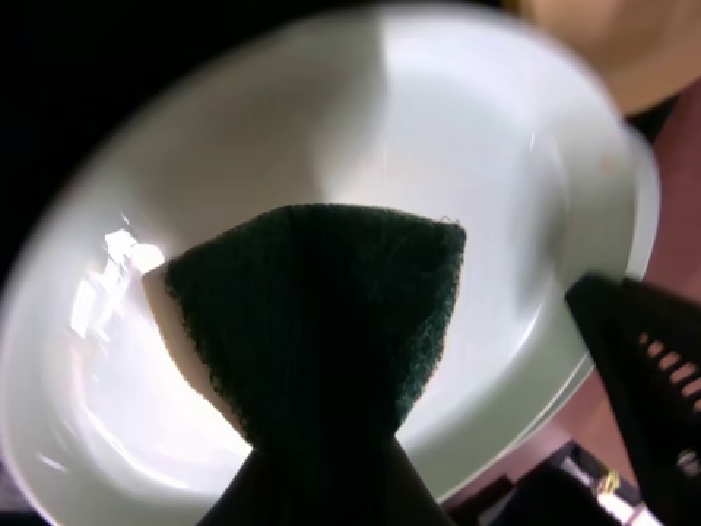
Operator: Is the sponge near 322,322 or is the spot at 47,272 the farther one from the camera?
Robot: The spot at 47,272
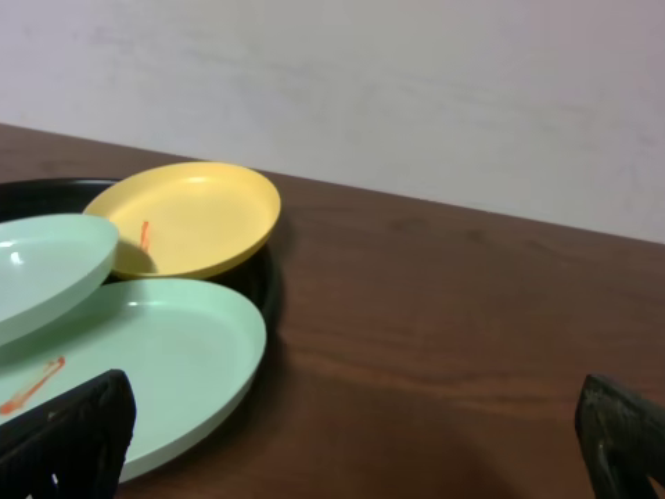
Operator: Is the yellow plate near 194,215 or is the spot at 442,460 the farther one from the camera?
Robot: The yellow plate near 194,215
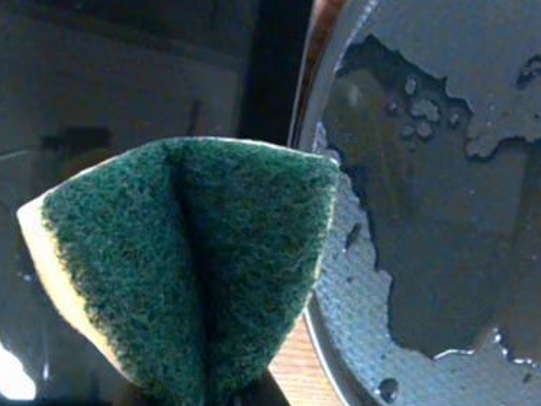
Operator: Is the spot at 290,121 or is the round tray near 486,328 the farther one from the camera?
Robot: The round tray near 486,328
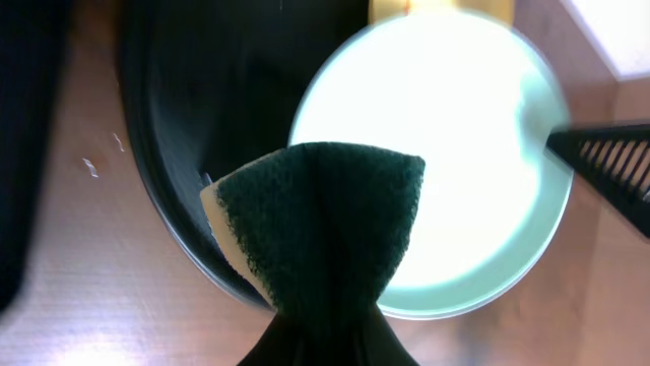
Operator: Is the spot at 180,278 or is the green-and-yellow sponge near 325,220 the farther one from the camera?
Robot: The spot at 180,278
